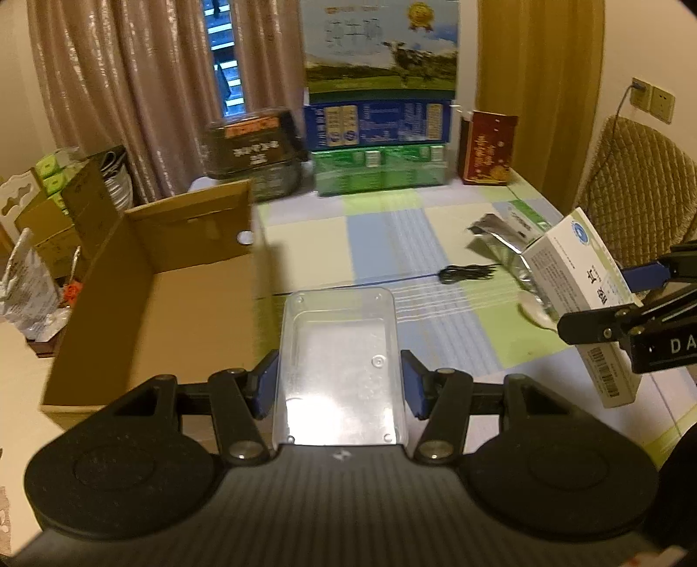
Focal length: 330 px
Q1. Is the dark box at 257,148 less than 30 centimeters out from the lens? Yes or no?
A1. No

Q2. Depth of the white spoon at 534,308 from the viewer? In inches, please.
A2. Approximately 14.9 inches

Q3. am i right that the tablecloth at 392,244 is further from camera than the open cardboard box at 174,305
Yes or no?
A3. Yes

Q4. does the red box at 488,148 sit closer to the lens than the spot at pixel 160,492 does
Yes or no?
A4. No

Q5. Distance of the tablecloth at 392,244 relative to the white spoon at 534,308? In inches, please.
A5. Approximately 9.3 inches

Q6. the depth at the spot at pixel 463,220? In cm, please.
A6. Approximately 55.0 centimeters

